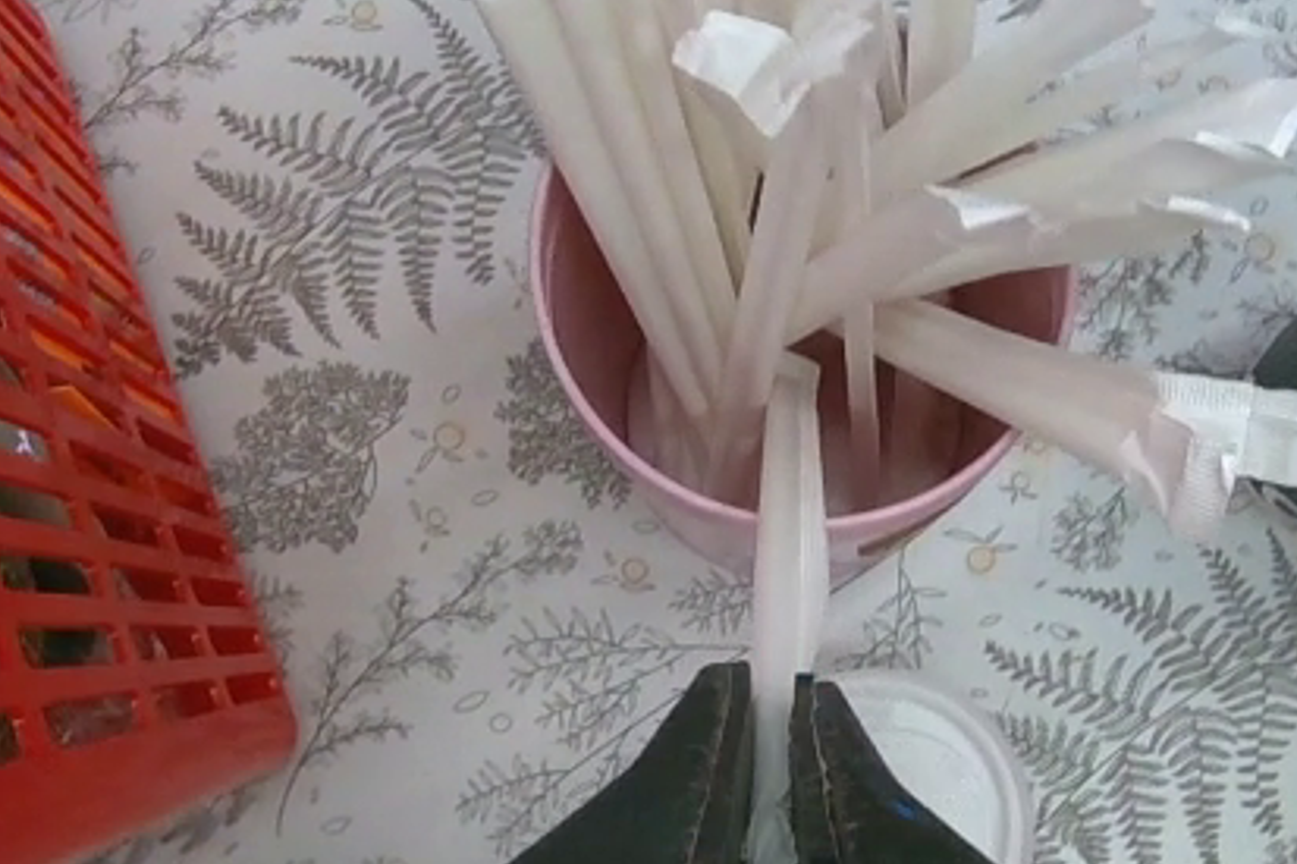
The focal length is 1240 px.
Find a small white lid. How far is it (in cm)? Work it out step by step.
Location: (946, 749)
Edges: (866, 673), (1028, 836)
Size in pixels = √((1028 - 866)² + (836 - 673)²) = 230 px
Real size ≈ 6.7 cm
Depth = focal length · real size / size in pixels = 1240 · 6.7 / 230 = 36.1 cm
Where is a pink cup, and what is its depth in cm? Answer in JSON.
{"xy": [591, 331], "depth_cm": 26.5}
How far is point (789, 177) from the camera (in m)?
0.172
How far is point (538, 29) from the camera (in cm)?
19.7
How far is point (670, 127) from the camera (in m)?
0.201
